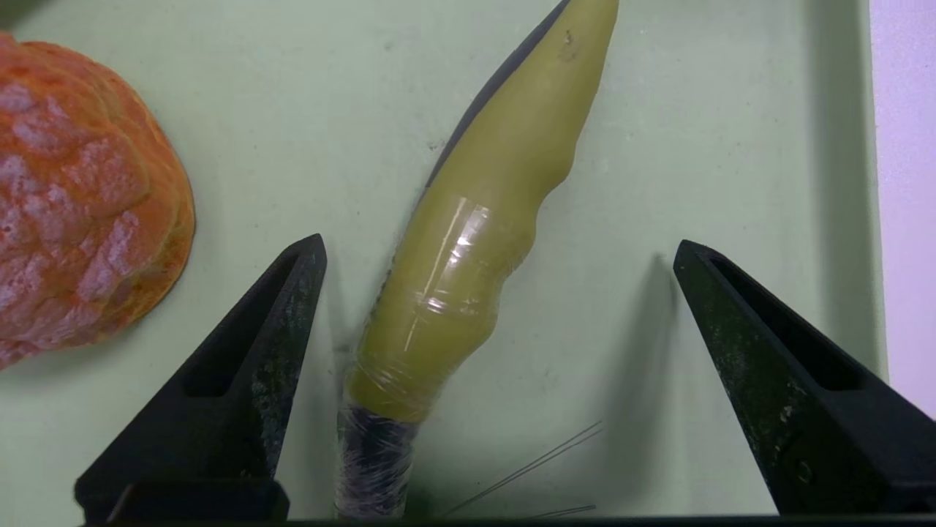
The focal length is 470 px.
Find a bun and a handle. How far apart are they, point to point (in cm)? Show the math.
Bun: pixel (81, 213), depth ≈ 8.9 cm
Handle: pixel (475, 249), depth ≈ 10.3 cm
Offset in the image plane ≈ 7.6 cm
Depth offset = 10.3 − 8.9 = 1.4 cm
Distance = √(offset in the image plane² + depth offset²) = √(7.6² + 1.4²) = 7.7 cm
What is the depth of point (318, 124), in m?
0.128
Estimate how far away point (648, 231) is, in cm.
13.2
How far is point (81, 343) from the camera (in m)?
0.112
